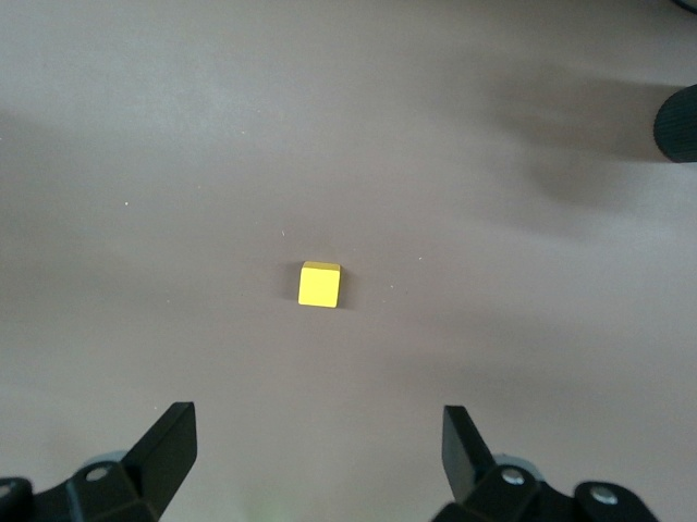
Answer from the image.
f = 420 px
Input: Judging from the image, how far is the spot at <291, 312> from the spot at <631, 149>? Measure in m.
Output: Straight line: 0.512 m.
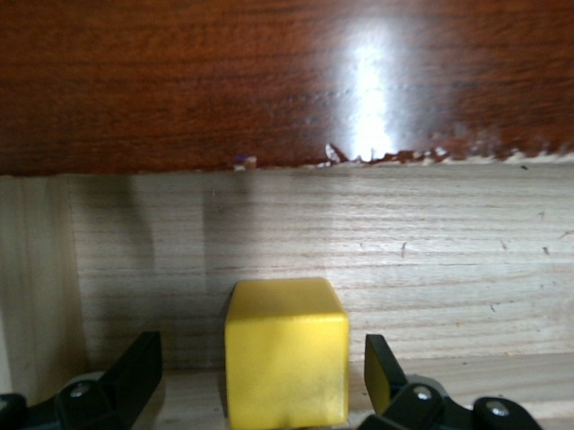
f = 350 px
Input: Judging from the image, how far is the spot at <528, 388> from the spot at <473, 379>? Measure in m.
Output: Straight line: 0.025 m.
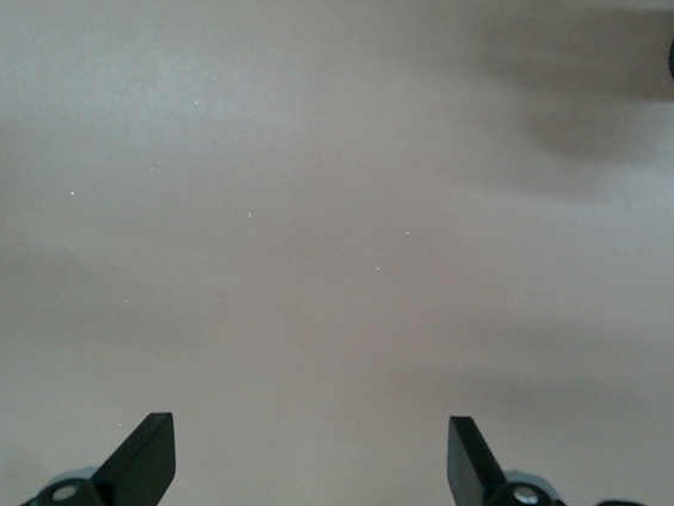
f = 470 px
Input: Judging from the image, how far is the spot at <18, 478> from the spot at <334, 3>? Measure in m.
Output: Straight line: 0.750 m.
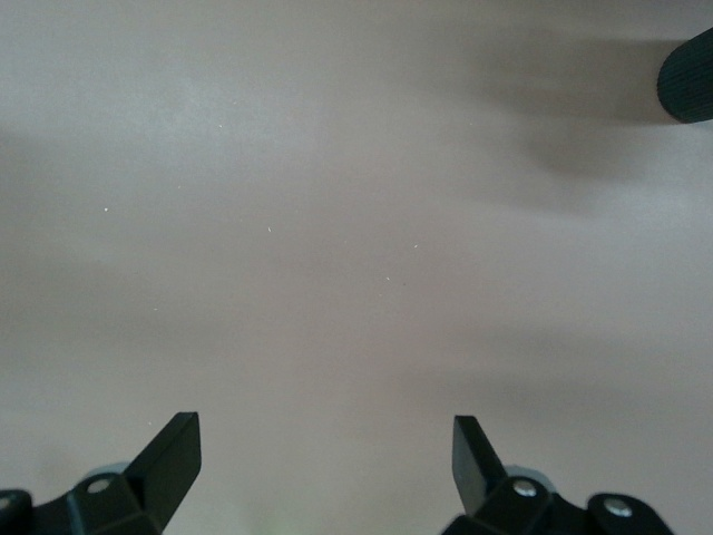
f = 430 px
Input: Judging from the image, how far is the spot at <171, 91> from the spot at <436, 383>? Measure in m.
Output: Straight line: 0.519 m.
